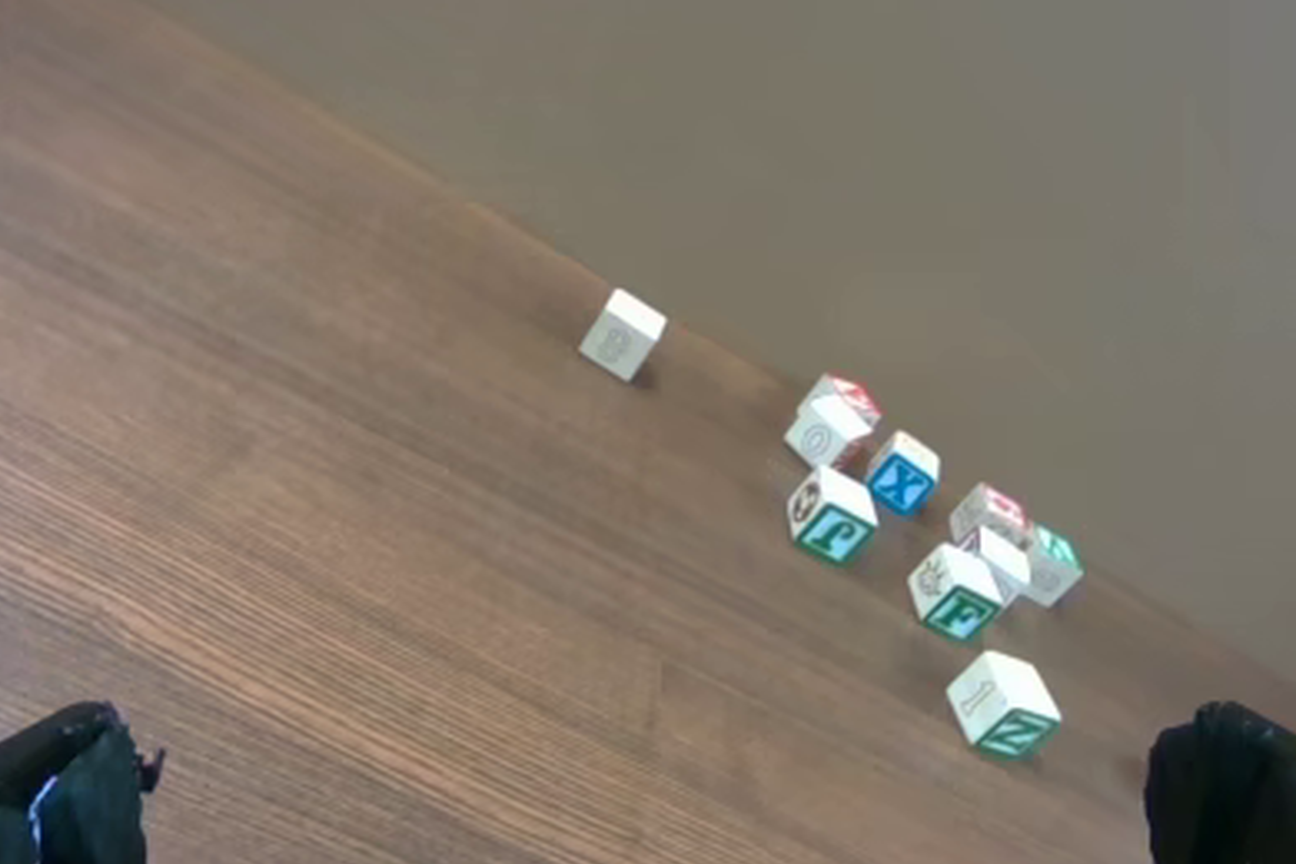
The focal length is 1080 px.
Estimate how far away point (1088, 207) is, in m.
0.60
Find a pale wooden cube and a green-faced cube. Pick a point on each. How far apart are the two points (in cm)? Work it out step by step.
Pale wooden cube: pixel (952, 579), depth ~ 51.2 cm
Green-faced cube: pixel (1005, 706), depth ~ 45.0 cm
Difference across the image ~ 4.2 cm
Depth difference = 51.2 - 45.0 = 6.2 cm
Straight-line distance = sqrt(difference across the image**2 + depth difference**2) = sqrt(4.2**2 + 6.2**2) = 7.5 cm
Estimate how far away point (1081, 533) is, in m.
0.70
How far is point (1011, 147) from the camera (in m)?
0.59
